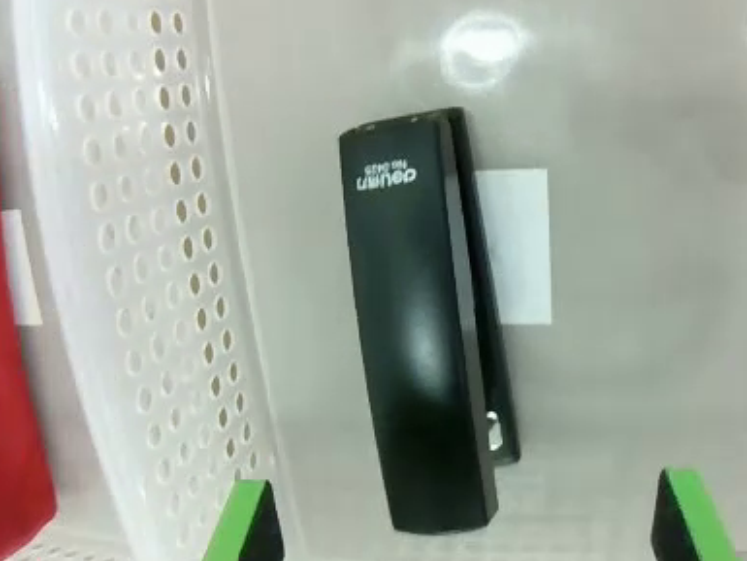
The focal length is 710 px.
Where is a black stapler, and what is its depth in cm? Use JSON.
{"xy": [427, 342], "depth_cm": 17.8}
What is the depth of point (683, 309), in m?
0.214
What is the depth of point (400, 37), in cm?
20.5
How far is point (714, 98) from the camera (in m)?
0.193
